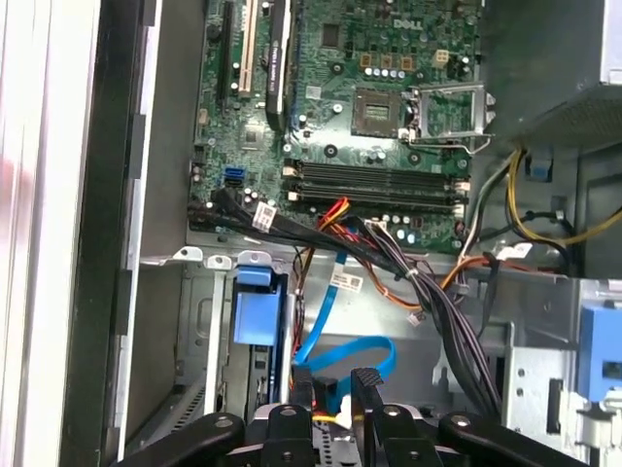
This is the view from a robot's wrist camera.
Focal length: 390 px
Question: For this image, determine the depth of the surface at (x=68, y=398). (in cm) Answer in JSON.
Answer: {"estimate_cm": 17.9}

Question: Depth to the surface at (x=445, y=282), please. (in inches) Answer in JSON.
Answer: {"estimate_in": 12.8}

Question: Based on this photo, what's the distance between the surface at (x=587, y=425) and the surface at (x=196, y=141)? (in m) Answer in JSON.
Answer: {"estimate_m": 0.335}

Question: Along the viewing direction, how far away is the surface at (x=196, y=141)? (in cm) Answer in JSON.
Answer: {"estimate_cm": 34.0}

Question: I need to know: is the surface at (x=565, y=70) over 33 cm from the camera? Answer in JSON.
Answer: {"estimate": false}

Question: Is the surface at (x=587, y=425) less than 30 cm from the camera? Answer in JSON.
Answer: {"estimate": true}

